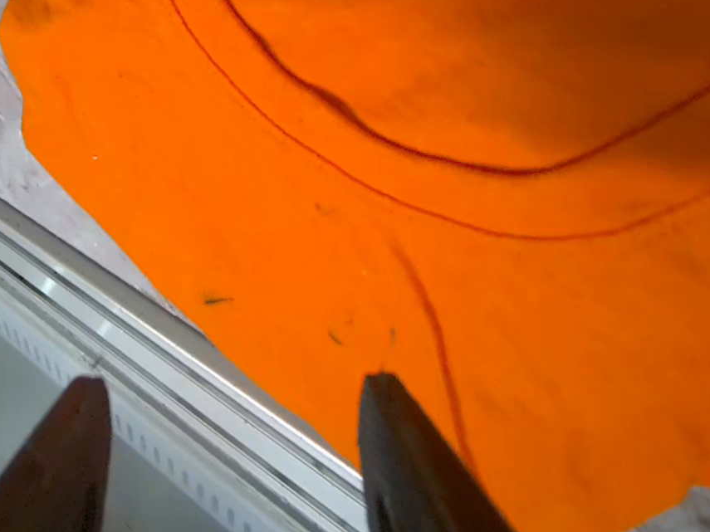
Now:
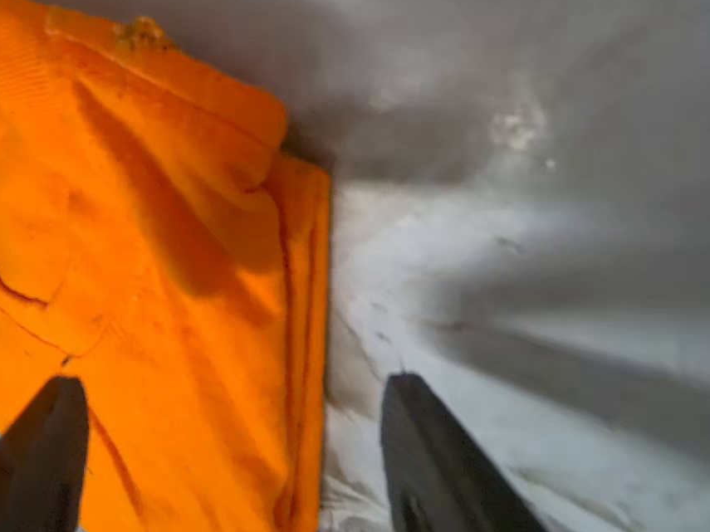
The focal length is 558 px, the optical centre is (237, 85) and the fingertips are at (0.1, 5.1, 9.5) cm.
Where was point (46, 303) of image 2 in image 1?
[494, 170]
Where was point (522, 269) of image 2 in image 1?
out of view
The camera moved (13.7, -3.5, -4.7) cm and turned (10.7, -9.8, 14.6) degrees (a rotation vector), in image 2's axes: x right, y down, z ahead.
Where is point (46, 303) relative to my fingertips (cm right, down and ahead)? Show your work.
Match in image 1: (494, 170)
Lens distortion: small
Corrected for the turn = (494, 170) rotated by (-10.7, 9.8, -14.6) degrees = (663, 203)
Parallax in x = 663 - 46 = 617 px
Pixels from centre = 663 - 237 = 426 px
Depth = (focal length · move right - pixels from centre · move ahead) / parallax = (558 · 13.7 - 426 · (-4.7)) / 617 = (7644.6 - (-2002.2)) / 617 = 9646.8 / 617 = 15.6 cm
Right of the camera ≈ -5.4 cm
Down from the camera ≈ 5.7 cm
From the fingertips = (right, down, depth) - fingertips = (-5.4, 5.7, 15.6) - (0.1, 5.1, 9.5) = (-5.5, 0.6, 6.1) cm
Would closing now pinch that exact spot? no
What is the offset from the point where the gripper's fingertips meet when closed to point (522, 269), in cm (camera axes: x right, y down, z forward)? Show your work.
Match in image 1: out of view, so can't triangulate
Depth ≈ 8.2 cm
Right of the camera ≈ 4.2 cm
Down from the camera ≈ 2.5 cm
From the fingertips = (right, down, depth) - fingertips = (4.2, 2.5, 8.2) - (0.1, 5.1, 9.5) = (4.1, -2.6, -1.3) cm
Would closing now pinch that exact spot? no
